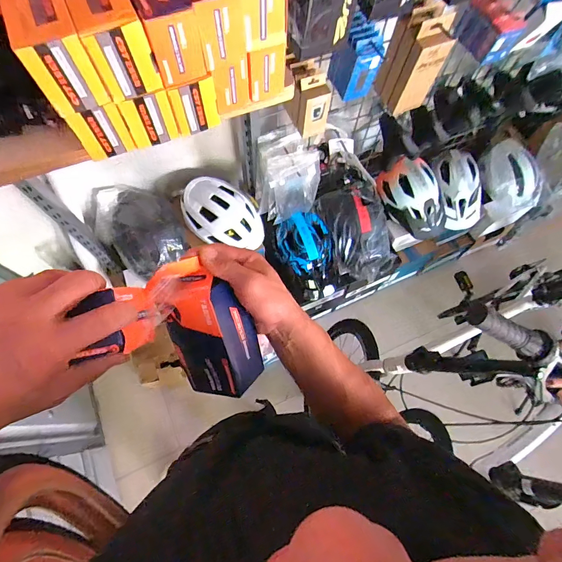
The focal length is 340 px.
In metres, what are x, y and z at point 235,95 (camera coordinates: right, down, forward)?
(-0.064, -0.260, 0.481)

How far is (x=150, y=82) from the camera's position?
1.311 feet

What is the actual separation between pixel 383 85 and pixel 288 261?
1.906 ft

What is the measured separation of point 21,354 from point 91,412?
133.4 centimetres

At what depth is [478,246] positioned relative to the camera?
61.54 inches

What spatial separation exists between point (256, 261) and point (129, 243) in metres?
0.822

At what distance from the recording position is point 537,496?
2.446 feet

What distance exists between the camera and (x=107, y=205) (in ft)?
3.480

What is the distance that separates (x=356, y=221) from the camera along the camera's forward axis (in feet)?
3.905

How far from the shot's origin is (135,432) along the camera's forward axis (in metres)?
1.351

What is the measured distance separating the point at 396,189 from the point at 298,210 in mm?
371

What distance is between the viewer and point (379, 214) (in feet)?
3.948

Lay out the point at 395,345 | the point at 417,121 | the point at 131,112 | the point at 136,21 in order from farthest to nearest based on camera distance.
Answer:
the point at 395,345
the point at 417,121
the point at 131,112
the point at 136,21

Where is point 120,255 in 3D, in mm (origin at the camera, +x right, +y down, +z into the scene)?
(-514, -82, 1102)

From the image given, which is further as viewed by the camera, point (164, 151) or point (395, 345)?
point (395, 345)

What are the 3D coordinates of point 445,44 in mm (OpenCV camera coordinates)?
(354, -509, 741)

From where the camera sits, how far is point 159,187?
114.5cm

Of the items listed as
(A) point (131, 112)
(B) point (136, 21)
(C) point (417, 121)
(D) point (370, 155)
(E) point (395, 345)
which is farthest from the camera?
(E) point (395, 345)

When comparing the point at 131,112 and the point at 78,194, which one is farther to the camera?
the point at 78,194

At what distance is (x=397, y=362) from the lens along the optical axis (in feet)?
3.139

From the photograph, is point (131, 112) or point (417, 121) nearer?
point (131, 112)

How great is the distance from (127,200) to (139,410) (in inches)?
32.52

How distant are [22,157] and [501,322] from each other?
0.691m
